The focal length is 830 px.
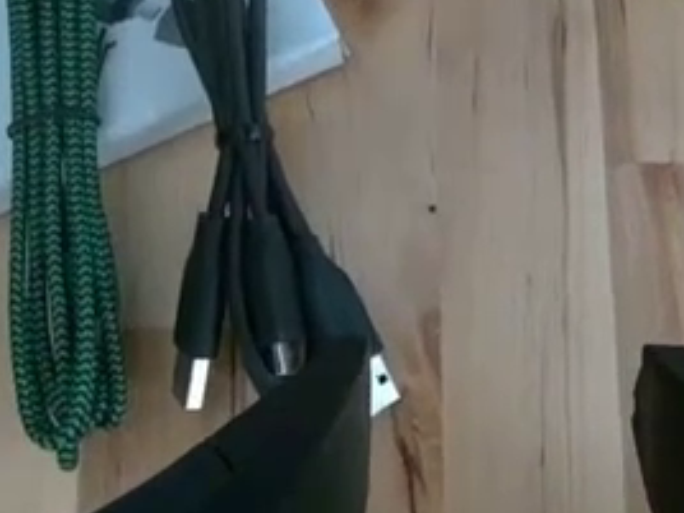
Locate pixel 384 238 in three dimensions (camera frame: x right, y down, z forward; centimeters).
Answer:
(1.1, -0.5, 21.1)

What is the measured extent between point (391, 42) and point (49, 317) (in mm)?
110

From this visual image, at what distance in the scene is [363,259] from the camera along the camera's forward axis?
210 mm

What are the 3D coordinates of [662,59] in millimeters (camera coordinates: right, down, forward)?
(87, -53, 214)

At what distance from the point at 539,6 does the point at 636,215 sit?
0.209 ft

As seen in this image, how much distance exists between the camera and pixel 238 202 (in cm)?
19.0

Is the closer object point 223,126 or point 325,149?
point 223,126

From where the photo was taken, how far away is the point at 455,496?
196mm

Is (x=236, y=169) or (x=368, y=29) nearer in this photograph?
(x=236, y=169)

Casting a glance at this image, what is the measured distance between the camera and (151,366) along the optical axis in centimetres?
20.9

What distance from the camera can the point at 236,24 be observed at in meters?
0.192

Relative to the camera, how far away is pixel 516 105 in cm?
21.5

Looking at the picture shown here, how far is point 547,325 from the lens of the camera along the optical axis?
202 millimetres

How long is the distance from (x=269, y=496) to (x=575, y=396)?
0.147m

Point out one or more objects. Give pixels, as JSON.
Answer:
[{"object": "green braided cable", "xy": [52, 95]}, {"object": "black cable", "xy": [241, 146]}]

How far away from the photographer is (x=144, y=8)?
0.212 meters

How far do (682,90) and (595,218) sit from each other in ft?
0.143

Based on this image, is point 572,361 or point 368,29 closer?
point 572,361
